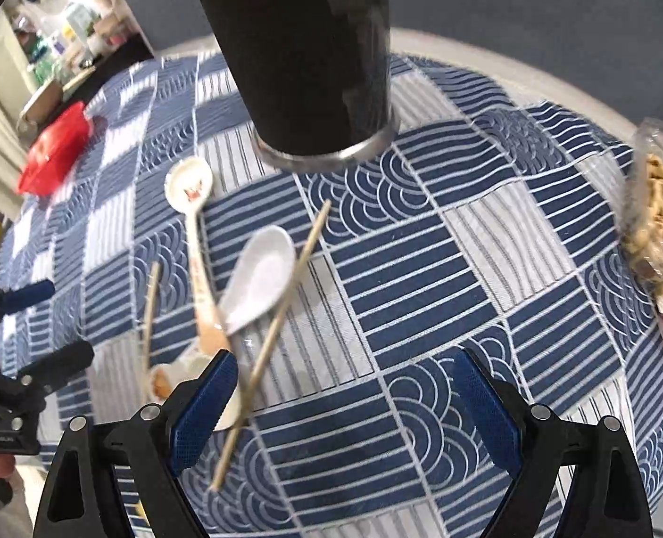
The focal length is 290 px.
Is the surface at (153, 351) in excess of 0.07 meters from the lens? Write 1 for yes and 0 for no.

1

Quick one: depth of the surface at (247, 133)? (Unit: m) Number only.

0.221

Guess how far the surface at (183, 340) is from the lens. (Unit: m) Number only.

0.161

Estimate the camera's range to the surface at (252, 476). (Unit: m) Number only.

0.126

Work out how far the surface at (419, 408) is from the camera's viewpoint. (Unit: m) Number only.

0.129

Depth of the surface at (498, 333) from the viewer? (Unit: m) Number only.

0.135

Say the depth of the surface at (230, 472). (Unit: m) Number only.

0.128

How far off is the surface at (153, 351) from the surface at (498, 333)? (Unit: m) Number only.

0.212

